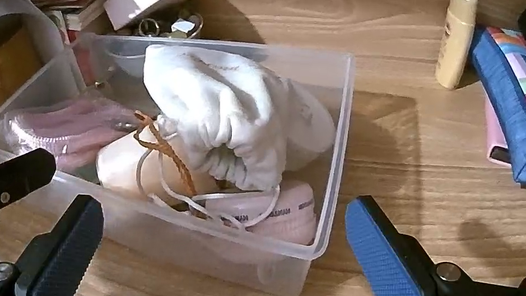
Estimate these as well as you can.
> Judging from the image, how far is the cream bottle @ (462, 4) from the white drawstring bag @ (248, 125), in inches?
about 9.6 inches
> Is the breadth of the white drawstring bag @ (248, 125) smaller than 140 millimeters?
yes
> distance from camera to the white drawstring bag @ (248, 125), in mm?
about 155 millimeters
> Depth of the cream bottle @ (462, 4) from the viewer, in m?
about 0.244 meters
